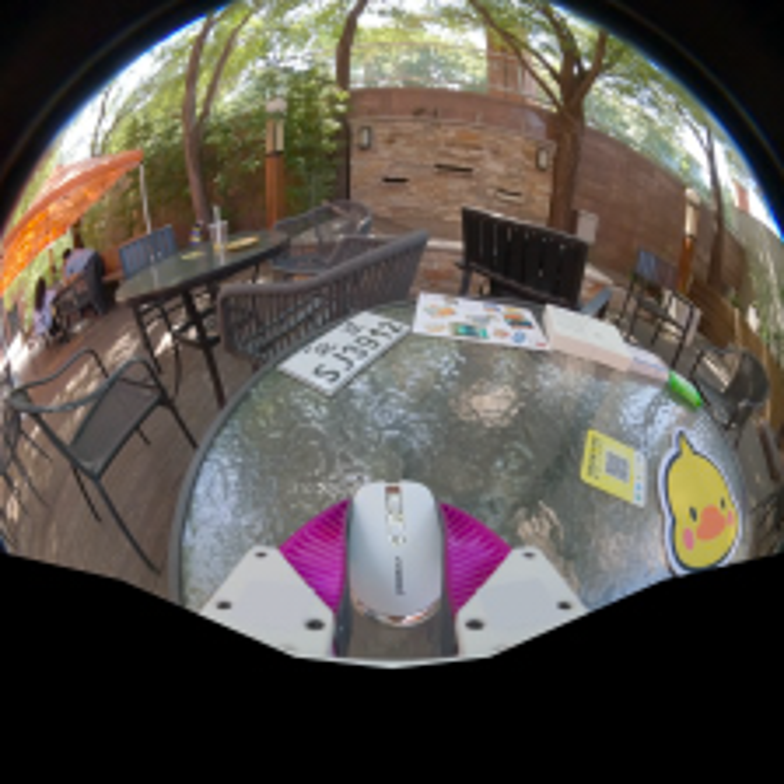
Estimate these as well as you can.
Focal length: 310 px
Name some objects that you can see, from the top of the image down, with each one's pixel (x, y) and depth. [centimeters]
black metal chair: [313, 236], 201.4 cm
black metal chair: [516, 257], 88.2 cm
sticker sheet: [442, 316], 47.0 cm
white box: [572, 334], 40.4 cm
yellow card: [614, 467], 24.8 cm

